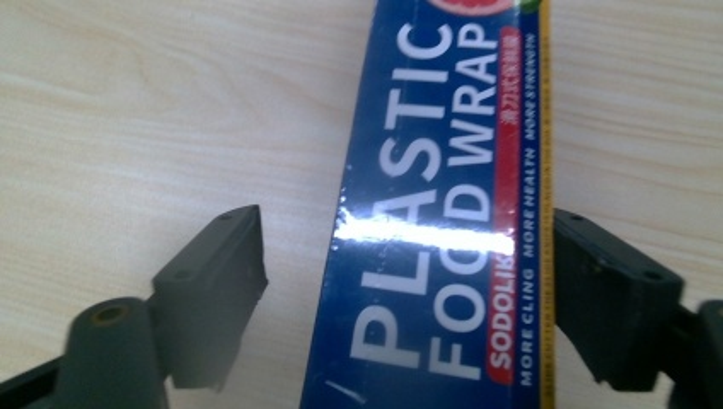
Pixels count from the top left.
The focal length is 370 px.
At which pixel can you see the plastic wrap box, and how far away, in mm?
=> (444, 212), 81 millimetres
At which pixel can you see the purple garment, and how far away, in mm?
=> Not in frame
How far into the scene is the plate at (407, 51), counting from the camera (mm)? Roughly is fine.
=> Not found
